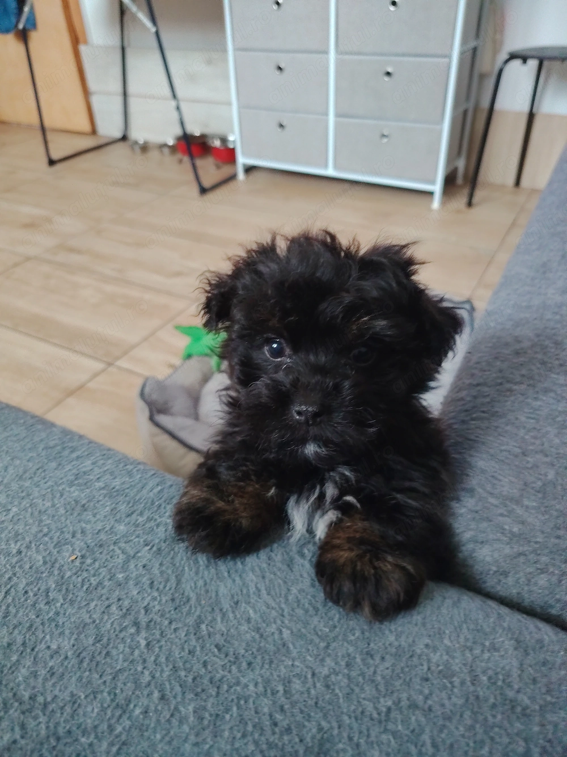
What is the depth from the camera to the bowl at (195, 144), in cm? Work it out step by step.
Edges: (175, 146), (208, 146)
Physical size across the view ~ 15.0 cm
Size in the image = 208 - 175 = 33 px
Focal length ~ 520 px
Depth = focal length * physical size / size in the image = 520 * 15.0 / 33 = 236.4 cm
